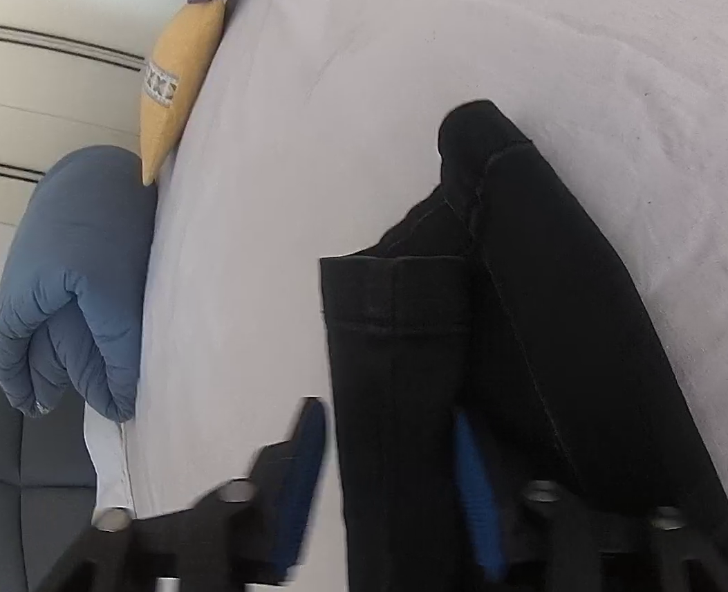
how far away is the point at (193, 536) from the camera in this shot

Approx. 0.063 m

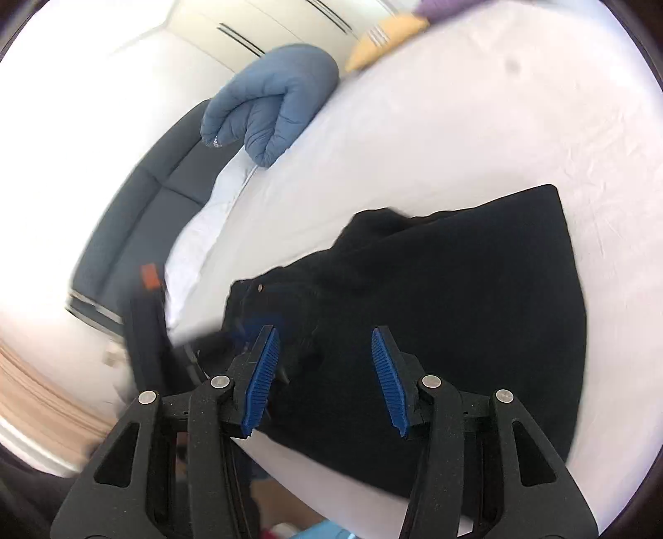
how far away is the point at (442, 395) from the camera in this shot

Approx. 0.068 m

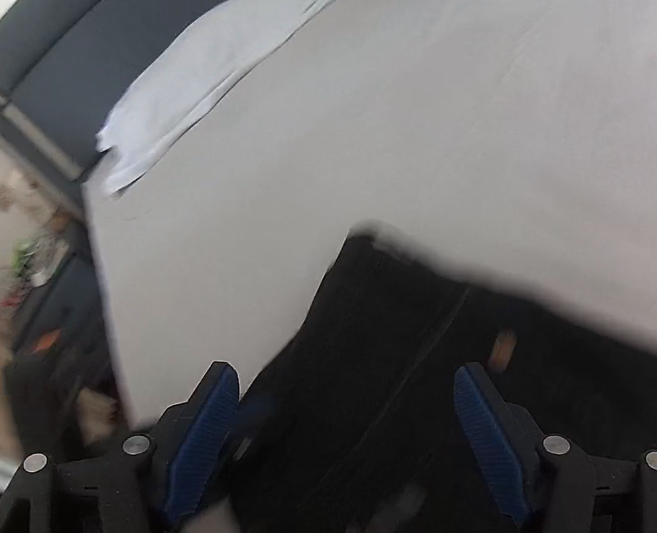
how far away is the point at (341, 407) from the camera in this shot

Approx. 0.207 m

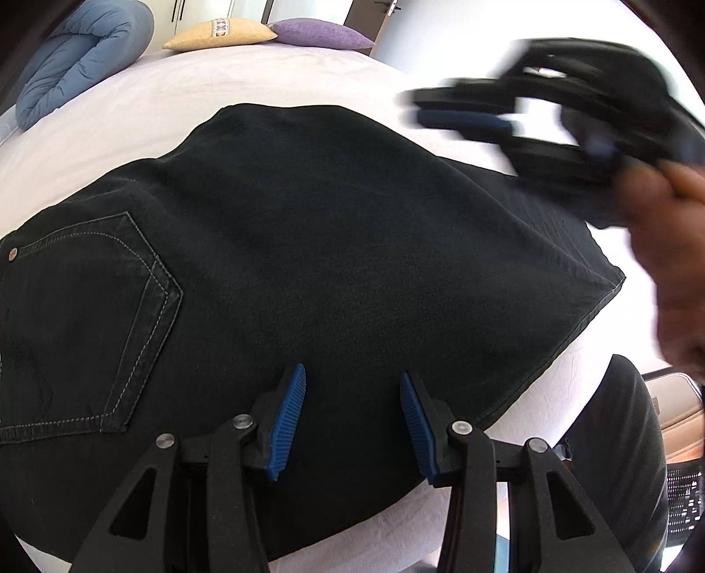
how far away is the point at (435, 199) from the camera in this shot

Approx. 0.171 m

